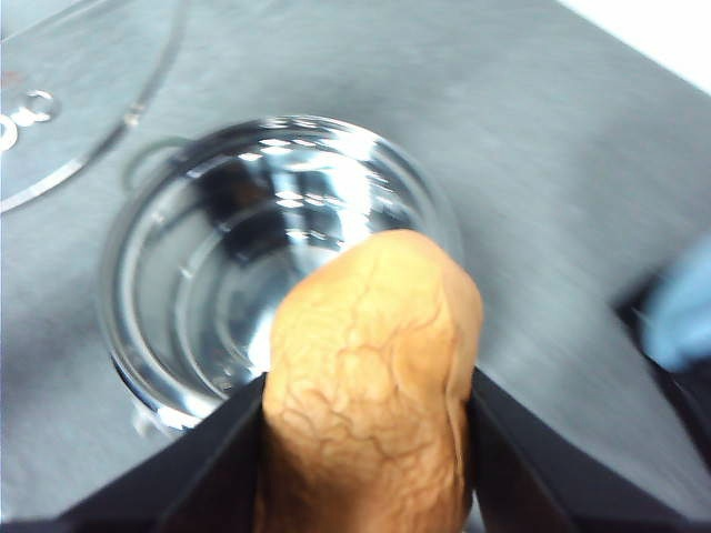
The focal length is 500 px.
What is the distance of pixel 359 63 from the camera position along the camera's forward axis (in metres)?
0.591

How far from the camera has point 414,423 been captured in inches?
3.57

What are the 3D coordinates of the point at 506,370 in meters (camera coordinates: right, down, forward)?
(0.123, 0.092, 0.440)

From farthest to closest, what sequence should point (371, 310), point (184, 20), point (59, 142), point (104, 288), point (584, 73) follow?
1. point (184, 20)
2. point (584, 73)
3. point (59, 142)
4. point (104, 288)
5. point (371, 310)

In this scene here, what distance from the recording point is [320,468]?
0.295ft

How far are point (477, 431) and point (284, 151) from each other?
1.073ft

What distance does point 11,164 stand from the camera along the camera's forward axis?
0.534m

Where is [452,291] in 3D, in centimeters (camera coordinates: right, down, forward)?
(1.8, 0.5, 10.2)

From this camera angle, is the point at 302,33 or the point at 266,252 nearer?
the point at 266,252

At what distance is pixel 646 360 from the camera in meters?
0.442

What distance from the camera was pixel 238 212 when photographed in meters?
0.436

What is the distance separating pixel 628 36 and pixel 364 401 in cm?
67.0

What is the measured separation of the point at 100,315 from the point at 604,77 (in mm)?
569

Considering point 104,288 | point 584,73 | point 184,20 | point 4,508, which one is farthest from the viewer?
point 184,20

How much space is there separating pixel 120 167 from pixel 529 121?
0.441 metres

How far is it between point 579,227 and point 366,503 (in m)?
0.468

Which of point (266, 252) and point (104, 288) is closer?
point (104, 288)

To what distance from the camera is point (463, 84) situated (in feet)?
1.891

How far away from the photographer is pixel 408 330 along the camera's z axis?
0.095 m

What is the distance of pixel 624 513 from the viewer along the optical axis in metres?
0.068

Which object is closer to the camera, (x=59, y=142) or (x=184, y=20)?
(x=59, y=142)

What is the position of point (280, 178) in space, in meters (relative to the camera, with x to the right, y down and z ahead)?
(-0.071, -0.072, 0.418)

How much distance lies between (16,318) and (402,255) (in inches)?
19.25
